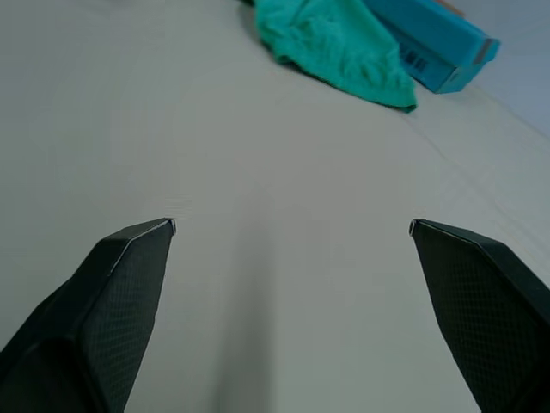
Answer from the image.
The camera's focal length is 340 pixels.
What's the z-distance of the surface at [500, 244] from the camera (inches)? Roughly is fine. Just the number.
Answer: 3
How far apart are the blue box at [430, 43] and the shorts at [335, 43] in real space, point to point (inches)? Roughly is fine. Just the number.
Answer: 9
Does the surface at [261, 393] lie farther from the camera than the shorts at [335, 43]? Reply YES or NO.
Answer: NO
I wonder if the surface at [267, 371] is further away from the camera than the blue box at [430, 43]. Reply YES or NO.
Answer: NO
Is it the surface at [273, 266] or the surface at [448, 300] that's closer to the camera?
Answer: surface at [448, 300]
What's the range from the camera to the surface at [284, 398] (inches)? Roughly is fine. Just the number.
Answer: 5
